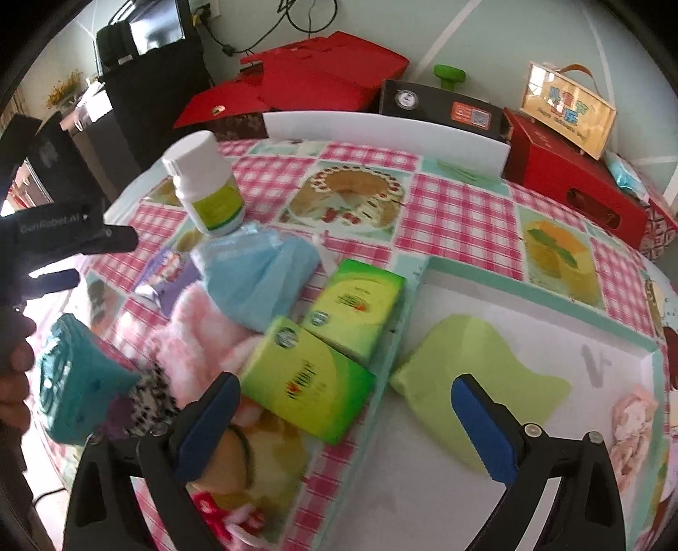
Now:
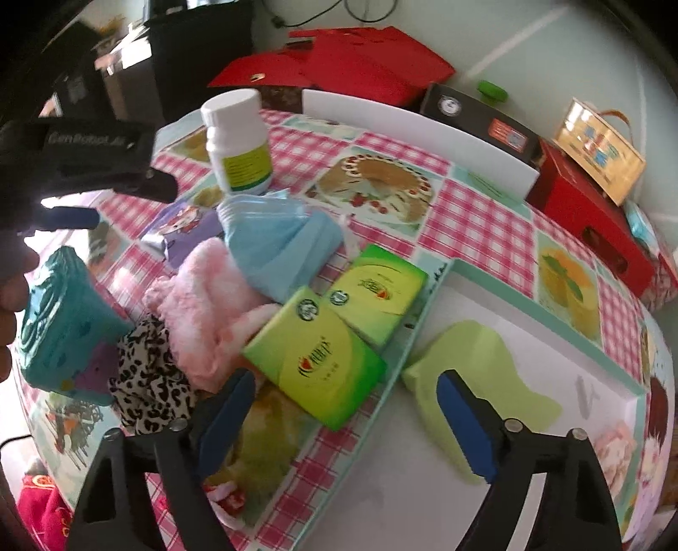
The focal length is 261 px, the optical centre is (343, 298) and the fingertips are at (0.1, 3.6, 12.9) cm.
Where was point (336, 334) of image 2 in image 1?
[318, 355]
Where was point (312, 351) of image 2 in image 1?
[298, 375]
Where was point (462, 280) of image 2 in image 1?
[443, 276]
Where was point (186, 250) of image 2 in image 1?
[174, 298]
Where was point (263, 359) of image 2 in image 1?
[254, 390]
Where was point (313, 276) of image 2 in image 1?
[294, 301]
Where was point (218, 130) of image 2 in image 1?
[182, 178]
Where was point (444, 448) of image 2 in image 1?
[446, 444]
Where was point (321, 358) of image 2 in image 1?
[308, 380]
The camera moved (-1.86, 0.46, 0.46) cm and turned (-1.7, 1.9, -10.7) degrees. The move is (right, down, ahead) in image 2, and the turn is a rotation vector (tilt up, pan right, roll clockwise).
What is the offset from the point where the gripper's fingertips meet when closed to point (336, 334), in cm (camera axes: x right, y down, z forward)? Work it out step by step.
Match in image 1: (318, 355)
Lens distortion: small
Corrected for the turn = (318, 355) rotated by (1.7, -1.9, 10.7) degrees = (300, 341)
Disparity in x = 300 - 336 = -36 px
Pixels from centre = 300 - 343 = -43 px
Depth = (focal length · move right - pixels from centre · move ahead) / disparity = (261 · (-1.86) - (-43) · 0.46) / (-36) = (-485.46 - (-19.78)) / (-36) = -465.68 / (-36) = 12.9 cm
Right of the camera = (x - centre x) · depth / focal length = (336 - 343) · 12.9 / 261 = -0.3 cm
Down from the camera = (y - centre y) · depth / focal length = (334 - 298) · 12.9 / 261 = 1.8 cm
Offset = (right, down, depth) - fingertips = (-0.3, 1.8, 12.9) - (0.1, 3.6, 12.9) = (-0.4, -1.8, 0.0) cm
Is that point where the fingertips would close? no
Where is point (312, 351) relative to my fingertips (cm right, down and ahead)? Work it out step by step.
Match in image 1: (298, 375)
Lens distortion: too large to triangulate
Estimated depth ≈ 12.0 cm
Right of the camera = (x - centre x) · depth / focal length = (312 - 343) · 12.0 / 261 = -1.4 cm
Down from the camera = (y - centre y) · depth / focal length = (351 - 298) · 12.0 / 261 = 2.4 cm
Offset = (right, down, depth) - fingertips = (-1.4, 2.4, 12.0) - (0.1, 3.6, 12.9) = (-1.5, -1.2, -0.9) cm
Is that point where the fingertips would close? maybe
